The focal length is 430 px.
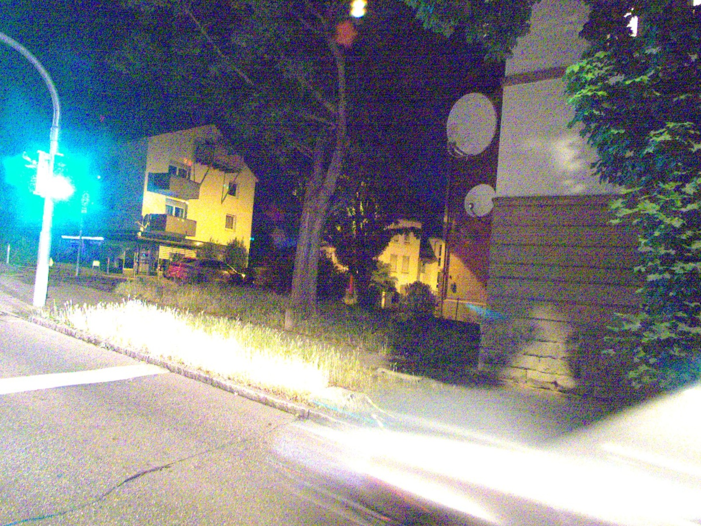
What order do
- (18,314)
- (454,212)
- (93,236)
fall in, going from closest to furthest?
(18,314) < (454,212) < (93,236)

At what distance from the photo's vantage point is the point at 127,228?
29.4m

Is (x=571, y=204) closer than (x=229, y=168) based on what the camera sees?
Yes

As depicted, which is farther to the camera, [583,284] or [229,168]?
[229,168]

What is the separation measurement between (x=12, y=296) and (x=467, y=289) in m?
17.6

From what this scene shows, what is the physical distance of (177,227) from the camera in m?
29.7

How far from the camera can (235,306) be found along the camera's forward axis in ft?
39.0

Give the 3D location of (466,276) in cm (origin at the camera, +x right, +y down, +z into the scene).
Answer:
(562, 65, 2126)

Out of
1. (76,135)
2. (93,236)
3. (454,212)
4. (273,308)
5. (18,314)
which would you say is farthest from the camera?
(76,135)

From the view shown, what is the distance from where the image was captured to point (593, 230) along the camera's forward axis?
6742mm

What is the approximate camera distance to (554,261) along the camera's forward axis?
6.94m

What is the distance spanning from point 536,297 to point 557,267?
550 millimetres

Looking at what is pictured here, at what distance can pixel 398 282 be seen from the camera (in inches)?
1653

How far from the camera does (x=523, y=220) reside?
23.7 feet

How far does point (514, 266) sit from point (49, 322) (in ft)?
26.1

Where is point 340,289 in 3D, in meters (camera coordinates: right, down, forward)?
(-0.53, 1.33, 22.43)

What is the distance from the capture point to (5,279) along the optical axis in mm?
12837

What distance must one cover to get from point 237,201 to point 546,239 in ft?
107

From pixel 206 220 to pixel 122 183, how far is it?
628 centimetres

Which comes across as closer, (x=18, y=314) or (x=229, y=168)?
(x=18, y=314)

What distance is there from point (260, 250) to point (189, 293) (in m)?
41.5

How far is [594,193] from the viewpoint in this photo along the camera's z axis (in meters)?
6.81

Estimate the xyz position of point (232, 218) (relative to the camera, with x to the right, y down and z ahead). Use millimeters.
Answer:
(-10124, -3621, 36720)
